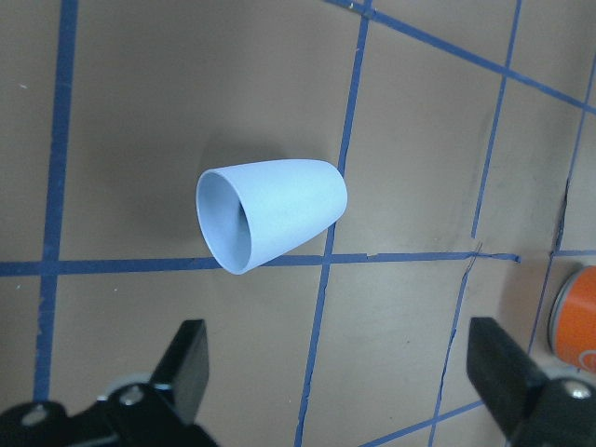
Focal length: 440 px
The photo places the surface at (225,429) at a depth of 413 mm.
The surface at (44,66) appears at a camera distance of 277 mm.
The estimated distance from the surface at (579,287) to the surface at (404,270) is 413 mm.
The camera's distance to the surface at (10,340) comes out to 295 mm.
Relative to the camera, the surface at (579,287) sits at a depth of 734 mm.
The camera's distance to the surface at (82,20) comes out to 284 mm.
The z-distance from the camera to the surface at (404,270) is 516 mm.
